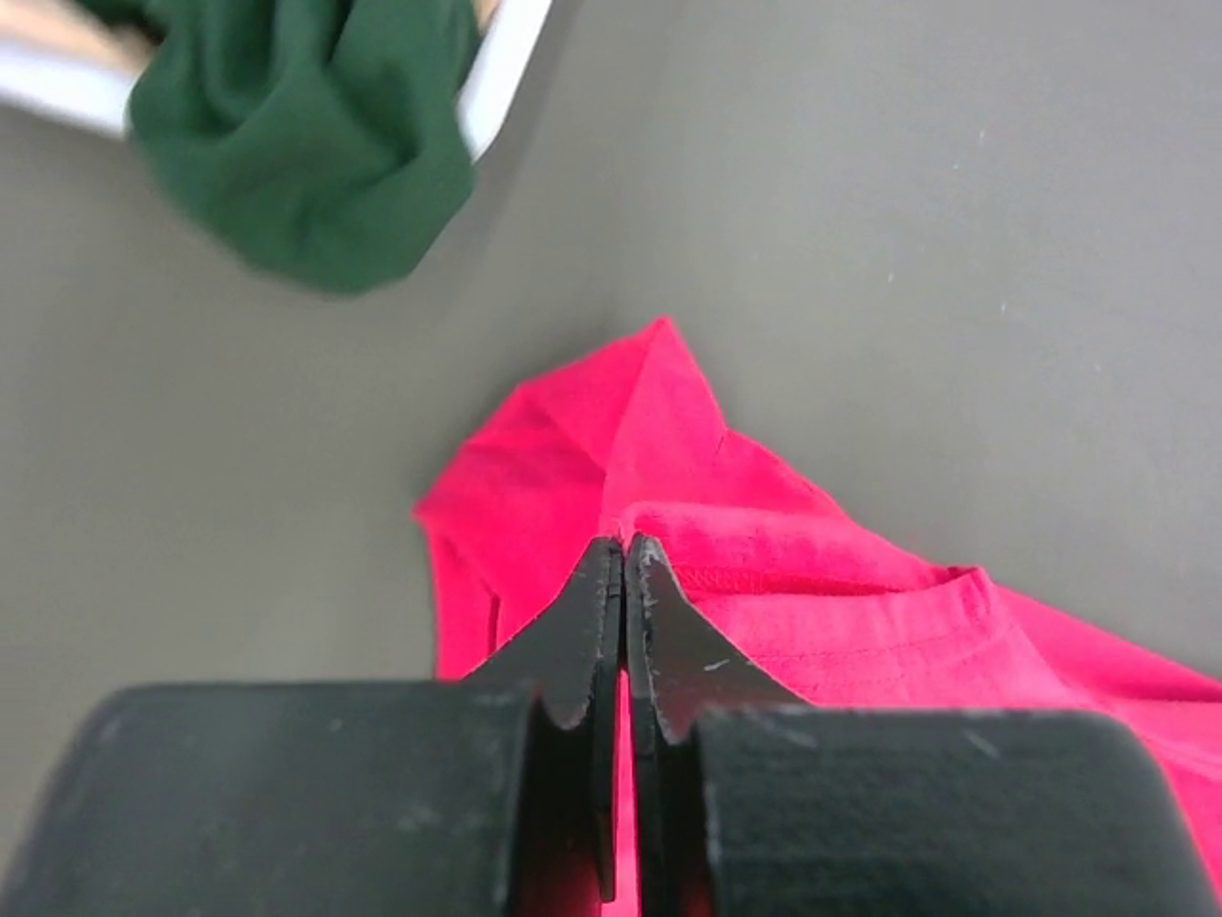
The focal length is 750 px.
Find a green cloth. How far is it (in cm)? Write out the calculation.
Position in the image: (294, 123)
Edges: (138, 146), (464, 146)
Size in pixels = 464 − 138 = 326 px
Real size ≈ 7.9 cm
Distance from the camera = focal length × real size ÷ size in pixels = 750 × 7.9 ÷ 326 = 18.2 cm
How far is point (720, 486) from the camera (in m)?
0.305
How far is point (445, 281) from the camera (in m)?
0.312
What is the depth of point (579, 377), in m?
0.309
